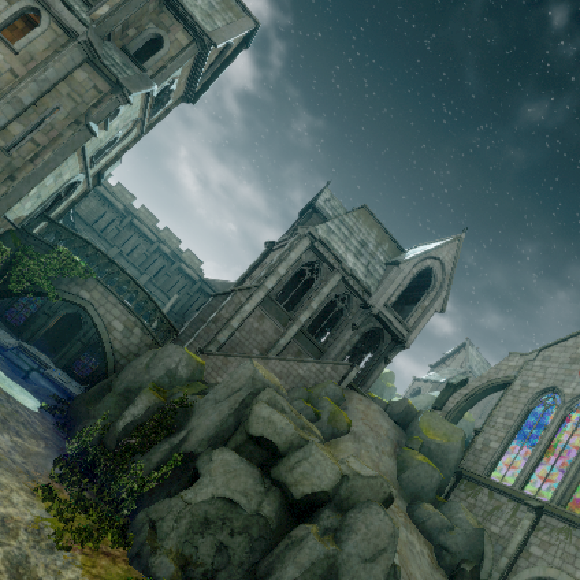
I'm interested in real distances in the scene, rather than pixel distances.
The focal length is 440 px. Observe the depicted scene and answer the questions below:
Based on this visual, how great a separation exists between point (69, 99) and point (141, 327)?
1098 cm

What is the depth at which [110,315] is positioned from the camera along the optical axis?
74.4 ft

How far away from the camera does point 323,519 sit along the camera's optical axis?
13979 mm

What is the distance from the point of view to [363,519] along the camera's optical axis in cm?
1371

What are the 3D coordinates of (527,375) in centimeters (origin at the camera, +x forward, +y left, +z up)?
(2808, -1535, -566)

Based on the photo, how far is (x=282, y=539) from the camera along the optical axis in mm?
14407

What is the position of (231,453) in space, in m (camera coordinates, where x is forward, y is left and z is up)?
(15.49, 2.13, -6.03)

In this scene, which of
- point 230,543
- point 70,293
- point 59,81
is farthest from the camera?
point 70,293

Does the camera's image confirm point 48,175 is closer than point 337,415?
Yes

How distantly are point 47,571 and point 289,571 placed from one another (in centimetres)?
662

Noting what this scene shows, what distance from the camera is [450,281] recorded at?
110 ft

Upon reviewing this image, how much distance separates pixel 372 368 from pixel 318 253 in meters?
9.36

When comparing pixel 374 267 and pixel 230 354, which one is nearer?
pixel 230 354

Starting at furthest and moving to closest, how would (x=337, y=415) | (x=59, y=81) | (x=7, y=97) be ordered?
(x=337, y=415) > (x=59, y=81) > (x=7, y=97)

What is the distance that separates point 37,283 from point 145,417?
858 cm

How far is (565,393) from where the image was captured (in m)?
25.0

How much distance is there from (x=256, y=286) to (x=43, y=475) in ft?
54.9

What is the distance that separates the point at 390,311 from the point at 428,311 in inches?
131

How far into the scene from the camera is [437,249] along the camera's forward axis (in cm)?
3342

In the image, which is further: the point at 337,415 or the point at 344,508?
the point at 337,415

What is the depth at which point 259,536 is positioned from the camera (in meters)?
14.0

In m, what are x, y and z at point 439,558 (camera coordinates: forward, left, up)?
(19.43, -6.99, -12.60)

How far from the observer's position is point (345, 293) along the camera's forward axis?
3169 centimetres
